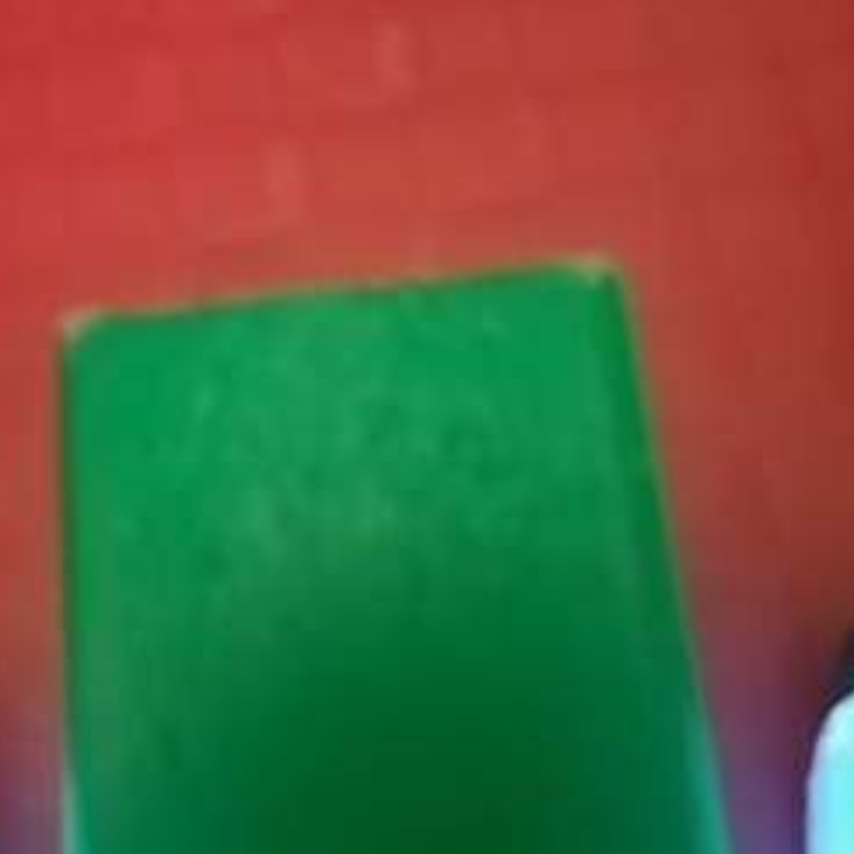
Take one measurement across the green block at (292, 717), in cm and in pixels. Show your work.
Real size ≈ 2.9 cm
Opposite edges: (67, 730), (696, 694)
Apparent size = √((696 - 67)² + (730 - 694)²) = 630 px
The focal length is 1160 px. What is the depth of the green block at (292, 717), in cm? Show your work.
Depth = focal length · real size / apparent size = 1160 · 2.9 / 630 = 5.3 cm
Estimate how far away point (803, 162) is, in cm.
8.1
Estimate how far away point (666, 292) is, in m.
0.079
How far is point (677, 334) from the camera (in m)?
0.078
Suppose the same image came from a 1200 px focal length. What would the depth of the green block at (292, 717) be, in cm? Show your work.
Depth = focal length · real size / apparent size = 1200 · 2.9 / 630 = 5.5 cm
